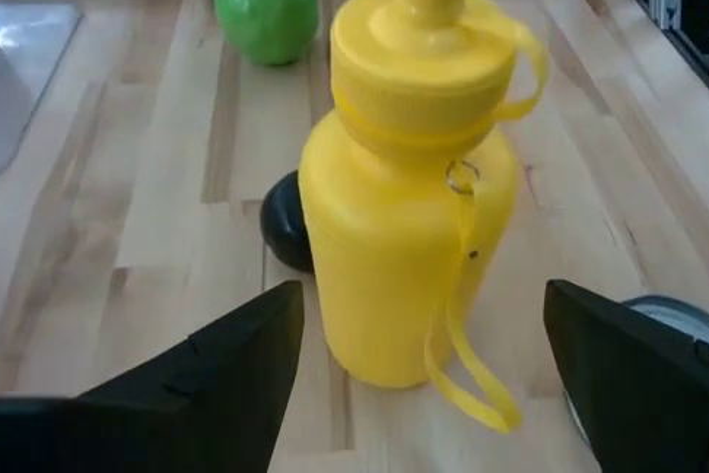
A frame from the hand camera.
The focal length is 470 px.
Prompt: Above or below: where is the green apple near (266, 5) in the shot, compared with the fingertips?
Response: above

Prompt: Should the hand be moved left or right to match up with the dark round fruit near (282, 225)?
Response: left

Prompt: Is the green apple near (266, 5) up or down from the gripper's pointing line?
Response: up

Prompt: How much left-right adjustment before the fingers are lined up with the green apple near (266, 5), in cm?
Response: left: 10 cm

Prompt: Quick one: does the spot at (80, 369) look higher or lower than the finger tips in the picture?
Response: lower

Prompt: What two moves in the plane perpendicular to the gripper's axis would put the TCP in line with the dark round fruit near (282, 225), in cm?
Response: left: 6 cm and down: 3 cm

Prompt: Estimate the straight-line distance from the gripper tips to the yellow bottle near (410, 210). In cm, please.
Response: approximately 3 cm

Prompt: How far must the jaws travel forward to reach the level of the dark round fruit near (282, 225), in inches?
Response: approximately 5 in

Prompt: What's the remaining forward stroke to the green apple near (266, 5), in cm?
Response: approximately 28 cm

